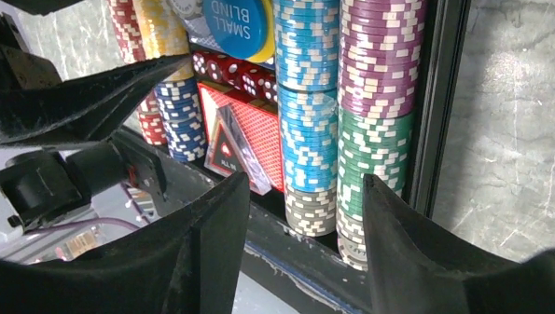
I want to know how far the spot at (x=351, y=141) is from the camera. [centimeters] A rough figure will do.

20

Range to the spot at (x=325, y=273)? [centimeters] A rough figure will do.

37

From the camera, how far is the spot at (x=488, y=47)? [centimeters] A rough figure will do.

18

